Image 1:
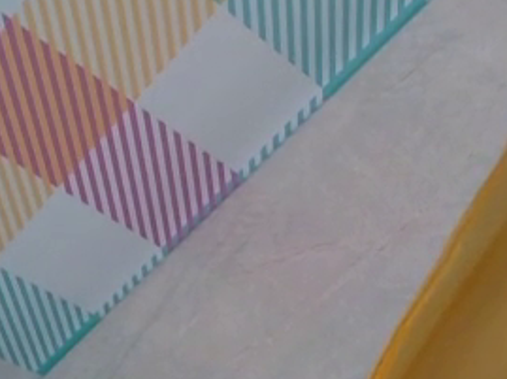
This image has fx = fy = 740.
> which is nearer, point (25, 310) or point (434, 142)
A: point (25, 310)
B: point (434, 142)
B
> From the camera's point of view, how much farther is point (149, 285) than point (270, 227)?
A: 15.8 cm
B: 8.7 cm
B
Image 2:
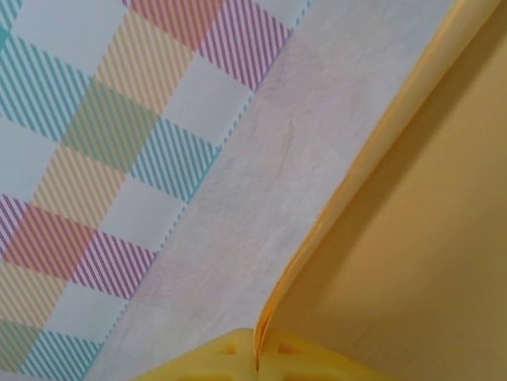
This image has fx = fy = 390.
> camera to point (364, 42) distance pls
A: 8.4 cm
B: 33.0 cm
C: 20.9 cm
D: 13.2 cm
B
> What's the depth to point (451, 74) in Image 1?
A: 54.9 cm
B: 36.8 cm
B
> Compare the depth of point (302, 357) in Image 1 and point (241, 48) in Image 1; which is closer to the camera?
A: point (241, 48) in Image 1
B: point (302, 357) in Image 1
B
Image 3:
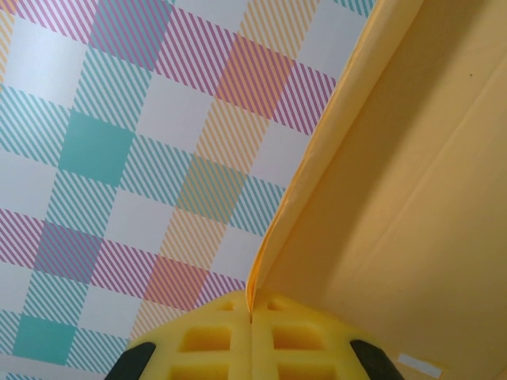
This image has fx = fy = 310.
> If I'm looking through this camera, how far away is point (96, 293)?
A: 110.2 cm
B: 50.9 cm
B
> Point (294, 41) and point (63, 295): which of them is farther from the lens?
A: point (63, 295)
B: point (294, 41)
A
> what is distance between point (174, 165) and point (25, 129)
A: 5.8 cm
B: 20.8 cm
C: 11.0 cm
B
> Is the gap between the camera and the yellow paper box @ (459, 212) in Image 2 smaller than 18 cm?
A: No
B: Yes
B
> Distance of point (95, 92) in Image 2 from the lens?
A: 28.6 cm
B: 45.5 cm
B
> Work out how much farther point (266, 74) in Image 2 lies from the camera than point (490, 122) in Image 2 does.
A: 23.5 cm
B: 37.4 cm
B
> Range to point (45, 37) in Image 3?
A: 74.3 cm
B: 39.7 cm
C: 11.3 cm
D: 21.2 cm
B
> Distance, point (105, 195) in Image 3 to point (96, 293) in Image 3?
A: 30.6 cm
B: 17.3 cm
B
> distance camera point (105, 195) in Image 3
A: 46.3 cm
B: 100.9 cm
A
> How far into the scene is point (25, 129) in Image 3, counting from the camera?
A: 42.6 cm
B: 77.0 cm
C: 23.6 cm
A
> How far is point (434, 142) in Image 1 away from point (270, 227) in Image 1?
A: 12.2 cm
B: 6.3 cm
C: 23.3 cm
A
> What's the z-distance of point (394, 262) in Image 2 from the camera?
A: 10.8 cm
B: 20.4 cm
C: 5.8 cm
A
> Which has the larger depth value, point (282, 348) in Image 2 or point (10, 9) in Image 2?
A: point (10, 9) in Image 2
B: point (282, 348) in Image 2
A
